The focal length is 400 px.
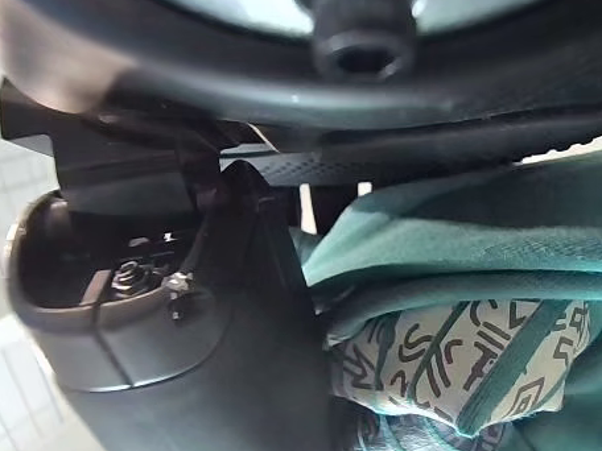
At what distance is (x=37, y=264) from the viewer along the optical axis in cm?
6.3

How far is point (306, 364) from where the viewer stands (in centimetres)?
7.4

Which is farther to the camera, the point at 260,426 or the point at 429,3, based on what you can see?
the point at 260,426

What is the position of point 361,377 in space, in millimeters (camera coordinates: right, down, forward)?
(12, 31, 78)

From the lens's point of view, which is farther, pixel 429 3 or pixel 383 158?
pixel 383 158

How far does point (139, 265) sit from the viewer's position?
0.059 metres

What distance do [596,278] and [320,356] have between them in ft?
0.168

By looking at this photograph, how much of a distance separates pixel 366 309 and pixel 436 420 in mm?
23

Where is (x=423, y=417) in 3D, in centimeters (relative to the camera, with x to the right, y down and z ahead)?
(2.3, 3.7, 7.4)

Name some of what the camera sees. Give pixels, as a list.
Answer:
- teal cloth (600, 302)

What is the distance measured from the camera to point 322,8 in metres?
0.045

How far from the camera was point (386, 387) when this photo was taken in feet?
0.242

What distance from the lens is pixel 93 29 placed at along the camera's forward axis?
0.050 meters

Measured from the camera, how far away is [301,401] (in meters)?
0.073

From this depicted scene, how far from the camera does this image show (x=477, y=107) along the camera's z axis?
0.055 meters
